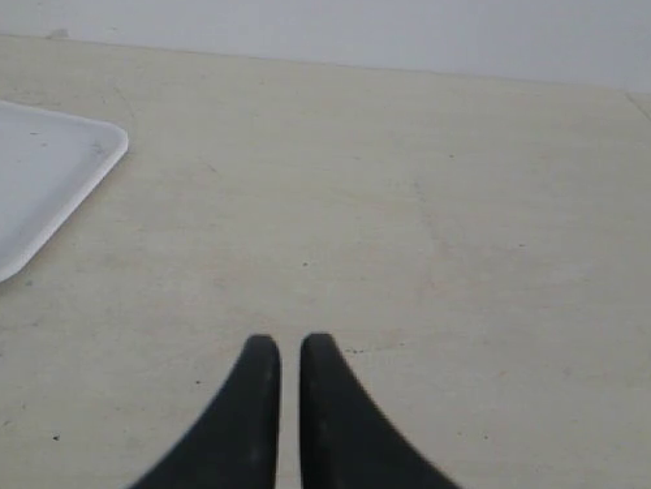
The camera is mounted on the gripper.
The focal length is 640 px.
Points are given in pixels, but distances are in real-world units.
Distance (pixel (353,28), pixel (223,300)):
367 mm
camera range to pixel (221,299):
371 mm
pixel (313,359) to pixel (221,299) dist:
272 mm
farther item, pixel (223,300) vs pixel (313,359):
Pixel (223,300)
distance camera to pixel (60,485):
275 mm
